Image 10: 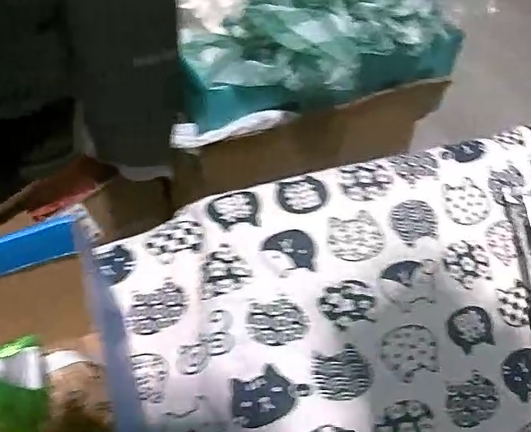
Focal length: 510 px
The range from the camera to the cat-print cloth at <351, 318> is 32 centimeters.
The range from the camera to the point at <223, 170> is 54 centimeters.
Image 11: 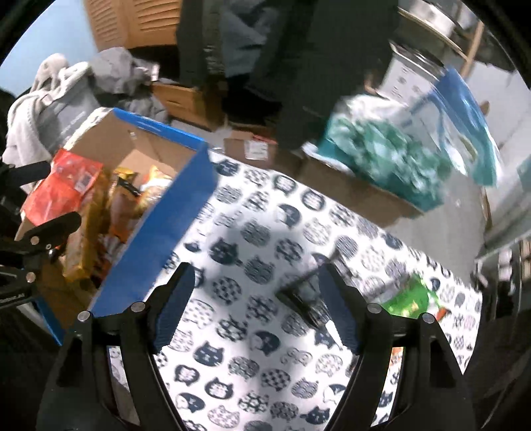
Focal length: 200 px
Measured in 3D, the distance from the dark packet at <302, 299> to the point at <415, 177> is 32 centimeters.
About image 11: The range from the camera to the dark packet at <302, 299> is 24 centimeters.
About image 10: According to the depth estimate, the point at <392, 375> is 30 centimeters from the camera.
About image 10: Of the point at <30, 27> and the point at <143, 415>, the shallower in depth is the point at <143, 415>.
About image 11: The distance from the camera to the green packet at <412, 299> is 19 centimeters.
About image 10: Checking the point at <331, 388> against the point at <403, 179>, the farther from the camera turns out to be the point at <403, 179>.
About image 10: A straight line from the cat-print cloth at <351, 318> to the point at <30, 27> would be 45 centimeters long.
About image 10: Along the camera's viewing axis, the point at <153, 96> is 43 centimeters out.
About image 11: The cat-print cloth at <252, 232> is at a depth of 28 centimeters.
